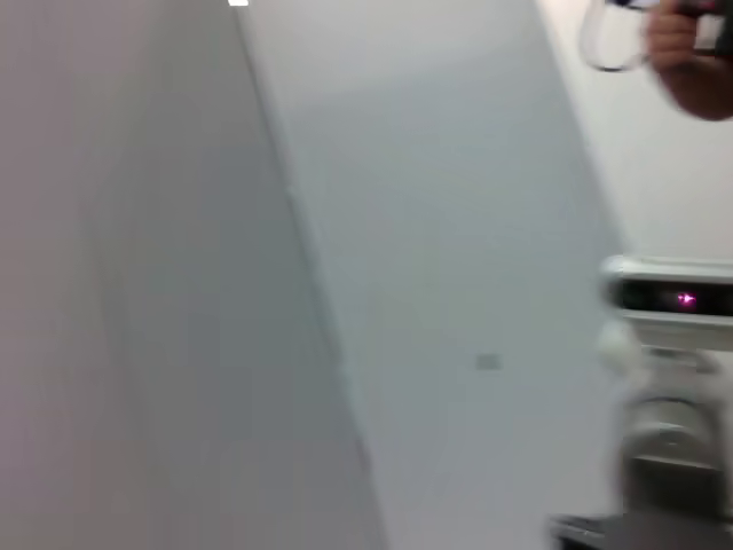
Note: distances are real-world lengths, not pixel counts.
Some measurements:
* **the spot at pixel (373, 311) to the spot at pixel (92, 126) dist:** 17 in.
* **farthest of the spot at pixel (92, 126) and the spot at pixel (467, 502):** The spot at pixel (467, 502).
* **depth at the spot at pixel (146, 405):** 24 in.
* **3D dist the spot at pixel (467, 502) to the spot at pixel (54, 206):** 23 in.
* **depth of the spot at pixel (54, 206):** 24 in.
